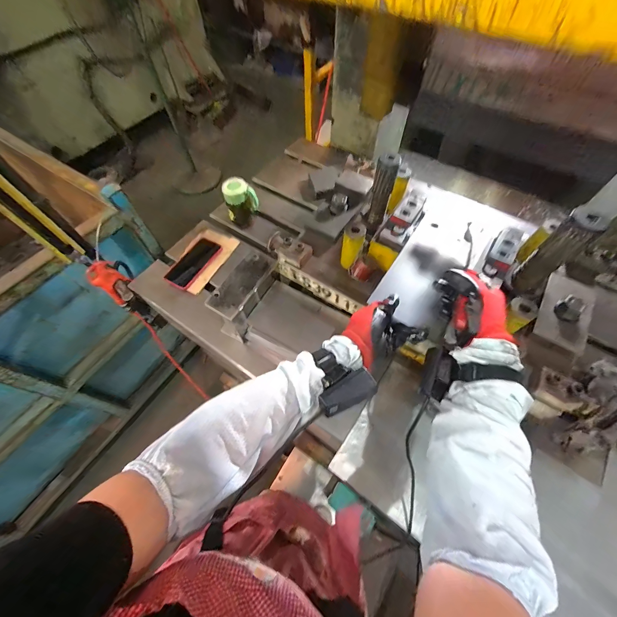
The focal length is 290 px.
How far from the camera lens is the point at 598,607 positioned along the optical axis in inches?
17.97

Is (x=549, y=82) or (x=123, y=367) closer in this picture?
(x=549, y=82)

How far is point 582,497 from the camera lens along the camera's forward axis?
20.48 inches

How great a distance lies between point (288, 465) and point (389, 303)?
110.8 centimetres

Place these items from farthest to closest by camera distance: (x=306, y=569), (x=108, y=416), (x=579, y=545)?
(x=108, y=416) > (x=579, y=545) > (x=306, y=569)

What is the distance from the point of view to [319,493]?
1220 mm

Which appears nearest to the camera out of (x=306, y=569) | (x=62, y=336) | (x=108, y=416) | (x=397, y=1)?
(x=397, y=1)

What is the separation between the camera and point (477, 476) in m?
0.280

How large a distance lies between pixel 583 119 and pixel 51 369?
1.433m

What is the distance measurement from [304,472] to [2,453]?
108.3 centimetres

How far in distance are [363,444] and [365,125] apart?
0.923 metres

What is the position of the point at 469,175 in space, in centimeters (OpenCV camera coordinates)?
(71.6, -58.8, 127.0)

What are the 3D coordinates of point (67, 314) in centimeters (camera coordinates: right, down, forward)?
(-80.3, 1.9, 95.6)

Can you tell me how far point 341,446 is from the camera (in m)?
0.560

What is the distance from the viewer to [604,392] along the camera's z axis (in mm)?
580

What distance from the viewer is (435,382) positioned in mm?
367

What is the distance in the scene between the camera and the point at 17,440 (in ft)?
3.242

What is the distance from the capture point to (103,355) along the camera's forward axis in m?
1.127

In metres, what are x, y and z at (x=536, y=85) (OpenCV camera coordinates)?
(0.221, -0.216, 0.277)

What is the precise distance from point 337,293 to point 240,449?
0.369 metres

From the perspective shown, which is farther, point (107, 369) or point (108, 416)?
point (108, 416)

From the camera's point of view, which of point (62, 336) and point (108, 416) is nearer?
point (62, 336)

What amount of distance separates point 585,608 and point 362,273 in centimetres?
65.3
